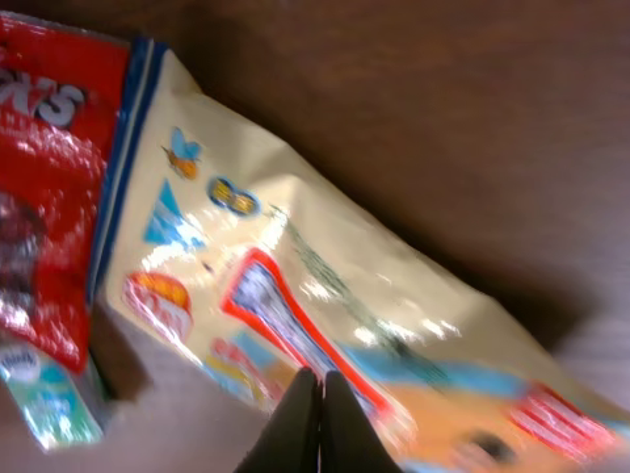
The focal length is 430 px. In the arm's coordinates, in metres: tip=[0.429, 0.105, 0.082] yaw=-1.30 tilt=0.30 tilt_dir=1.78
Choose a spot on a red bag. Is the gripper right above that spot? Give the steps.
Red bag: at (13, 79)
Where the gripper would land: (370, 267)
Offset right in the image: about -0.158 m
Offset up in the image: about 0.058 m
Image right, in the arm's axes = (cos(yaw), sin(yaw)) = (cos(-1.30), sin(-1.30)) = (0.267, -0.964)
Image up, in the arm's axes = (-sin(yaw), cos(yaw)) = (0.964, 0.267)
Move = offset right * image right + offset up * image up = -0.158 * (0.267, -0.964) + 0.058 * (0.964, 0.267) = (0.014, 0.168) m
New position = tip + move = (0.429, 0.105) + (0.014, 0.168) = (0.443, 0.273) m
Distance to move = sqrt(0.014^2 + 0.168^2) = 0.169 m
Lined up (within 0.02 m)? 0.169 >= 0.02, so no
